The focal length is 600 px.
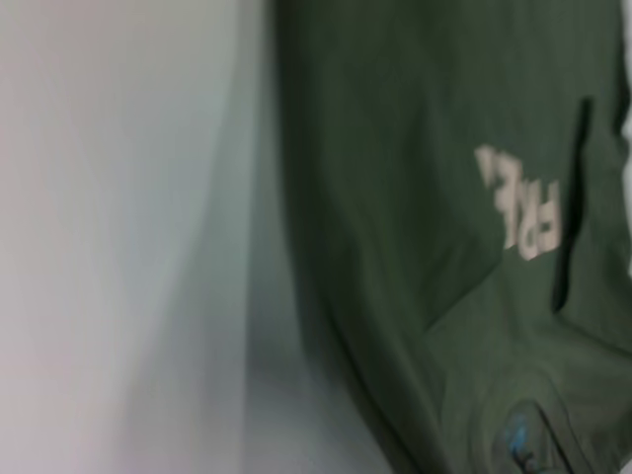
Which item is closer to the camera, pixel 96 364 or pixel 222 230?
pixel 96 364

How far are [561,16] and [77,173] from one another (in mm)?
406

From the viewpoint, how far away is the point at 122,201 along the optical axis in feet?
0.536

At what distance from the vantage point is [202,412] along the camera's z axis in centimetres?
18.4

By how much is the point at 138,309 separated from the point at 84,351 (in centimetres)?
1.8

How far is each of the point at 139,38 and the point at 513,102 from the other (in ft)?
0.909

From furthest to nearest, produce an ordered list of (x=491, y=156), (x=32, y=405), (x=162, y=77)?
(x=491, y=156) > (x=162, y=77) > (x=32, y=405)

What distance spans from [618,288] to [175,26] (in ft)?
1.430

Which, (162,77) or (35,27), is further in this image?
(162,77)

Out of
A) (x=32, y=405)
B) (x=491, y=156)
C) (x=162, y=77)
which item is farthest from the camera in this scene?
(x=491, y=156)

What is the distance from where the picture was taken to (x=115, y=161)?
0.162m

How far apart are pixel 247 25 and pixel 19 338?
0.399ft

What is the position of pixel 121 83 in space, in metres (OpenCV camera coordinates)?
(-0.051, -0.043, 0.164)

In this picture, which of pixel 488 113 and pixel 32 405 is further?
pixel 488 113

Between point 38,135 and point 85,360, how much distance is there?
0.057m

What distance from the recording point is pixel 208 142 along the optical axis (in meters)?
0.187

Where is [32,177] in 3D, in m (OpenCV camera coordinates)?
(-0.066, -0.015, 0.145)

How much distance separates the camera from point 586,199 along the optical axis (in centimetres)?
45.4

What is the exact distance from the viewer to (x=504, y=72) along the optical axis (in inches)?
14.53

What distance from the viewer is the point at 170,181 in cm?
17.6

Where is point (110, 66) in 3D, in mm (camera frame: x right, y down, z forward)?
(-53, -46, 161)

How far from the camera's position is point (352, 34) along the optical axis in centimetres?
23.2

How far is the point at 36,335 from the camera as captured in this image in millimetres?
145
